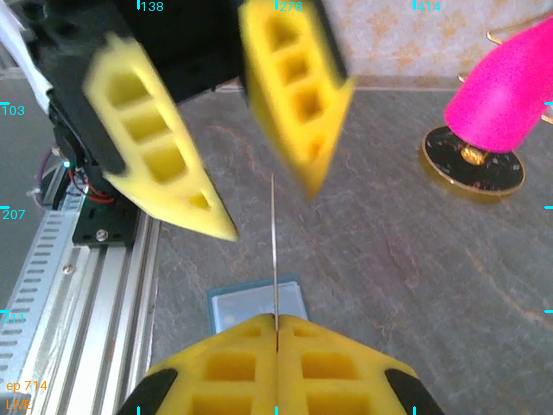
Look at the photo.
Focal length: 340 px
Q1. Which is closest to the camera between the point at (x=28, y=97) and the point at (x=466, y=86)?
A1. the point at (x=466, y=86)

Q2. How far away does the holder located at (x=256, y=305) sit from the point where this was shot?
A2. approximately 36.0cm

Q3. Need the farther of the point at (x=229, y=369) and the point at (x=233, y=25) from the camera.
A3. the point at (x=233, y=25)

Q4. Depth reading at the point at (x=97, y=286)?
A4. approximately 36.9cm

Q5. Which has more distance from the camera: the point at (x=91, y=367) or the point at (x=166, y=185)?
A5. the point at (x=91, y=367)

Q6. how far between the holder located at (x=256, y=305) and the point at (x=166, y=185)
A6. approximately 28.4cm

